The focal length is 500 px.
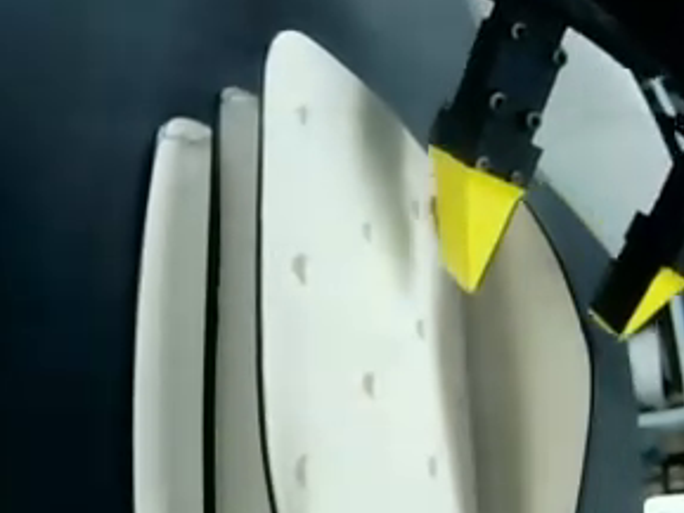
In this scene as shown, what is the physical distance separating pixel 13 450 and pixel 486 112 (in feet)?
0.510

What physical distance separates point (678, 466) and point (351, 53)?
275.9 cm

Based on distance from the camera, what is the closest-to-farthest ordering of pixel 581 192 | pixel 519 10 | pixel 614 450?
pixel 519 10
pixel 614 450
pixel 581 192

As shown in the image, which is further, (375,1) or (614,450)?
(614,450)

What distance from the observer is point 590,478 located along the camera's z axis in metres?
0.381

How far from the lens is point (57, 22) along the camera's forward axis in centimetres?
15.7

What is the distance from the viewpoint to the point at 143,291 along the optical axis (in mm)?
145

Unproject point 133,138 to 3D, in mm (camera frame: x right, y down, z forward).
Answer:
(-71, -45, 164)

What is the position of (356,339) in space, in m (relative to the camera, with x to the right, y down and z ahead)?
(0.004, 0.023, 0.136)

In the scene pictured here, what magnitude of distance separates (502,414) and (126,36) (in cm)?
20.9

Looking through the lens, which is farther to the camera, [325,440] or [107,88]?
[107,88]

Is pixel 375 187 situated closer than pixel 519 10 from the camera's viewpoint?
No

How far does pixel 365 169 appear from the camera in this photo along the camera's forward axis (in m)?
0.168

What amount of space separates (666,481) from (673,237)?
2706mm

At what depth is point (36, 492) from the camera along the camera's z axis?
0.331 feet

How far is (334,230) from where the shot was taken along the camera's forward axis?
0.142 metres

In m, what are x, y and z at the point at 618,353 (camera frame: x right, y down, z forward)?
(0.363, 0.104, 0.578)

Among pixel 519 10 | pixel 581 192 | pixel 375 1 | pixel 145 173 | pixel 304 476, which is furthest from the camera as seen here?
pixel 581 192

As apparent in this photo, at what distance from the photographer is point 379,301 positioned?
15.1 cm

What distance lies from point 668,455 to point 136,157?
283.7cm

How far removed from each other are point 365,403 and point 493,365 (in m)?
0.075

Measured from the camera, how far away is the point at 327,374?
0.402 feet

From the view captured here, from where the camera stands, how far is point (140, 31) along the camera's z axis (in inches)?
7.26
